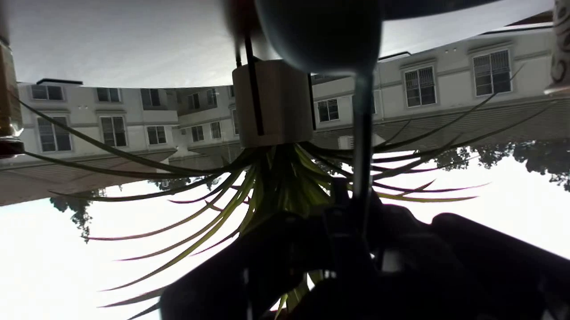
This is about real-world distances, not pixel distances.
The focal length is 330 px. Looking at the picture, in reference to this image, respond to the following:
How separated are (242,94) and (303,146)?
0.322ft

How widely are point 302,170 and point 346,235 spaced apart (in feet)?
0.988

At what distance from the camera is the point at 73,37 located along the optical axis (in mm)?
316

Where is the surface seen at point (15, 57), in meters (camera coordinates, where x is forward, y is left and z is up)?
(0.357, 0.297, 0.113)

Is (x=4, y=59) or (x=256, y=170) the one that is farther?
(x=256, y=170)

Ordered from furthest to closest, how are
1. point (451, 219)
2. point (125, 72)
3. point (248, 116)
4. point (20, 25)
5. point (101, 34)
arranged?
point (125, 72) > point (248, 116) > point (101, 34) > point (20, 25) > point (451, 219)

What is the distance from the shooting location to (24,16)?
259mm

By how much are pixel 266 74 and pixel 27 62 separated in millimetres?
275

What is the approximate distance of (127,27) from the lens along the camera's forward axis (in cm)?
30.6

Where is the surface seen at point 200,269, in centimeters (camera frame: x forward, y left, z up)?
(9.2, 2.4, -3.0)

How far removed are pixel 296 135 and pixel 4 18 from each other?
285 mm

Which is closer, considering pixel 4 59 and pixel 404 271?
pixel 404 271

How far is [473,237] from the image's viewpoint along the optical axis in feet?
0.360

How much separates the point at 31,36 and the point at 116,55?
0.311 feet

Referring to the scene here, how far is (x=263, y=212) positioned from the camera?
391mm

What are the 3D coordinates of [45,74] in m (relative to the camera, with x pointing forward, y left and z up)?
(0.441, 0.327, 0.117)

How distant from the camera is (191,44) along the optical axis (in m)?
0.378

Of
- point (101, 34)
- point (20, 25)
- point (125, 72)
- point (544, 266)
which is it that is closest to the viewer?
point (544, 266)

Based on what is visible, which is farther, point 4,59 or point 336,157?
point 336,157

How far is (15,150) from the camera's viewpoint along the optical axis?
1.003 ft

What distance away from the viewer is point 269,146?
0.403 metres

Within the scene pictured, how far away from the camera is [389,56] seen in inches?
22.78

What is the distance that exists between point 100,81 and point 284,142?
1.091 ft
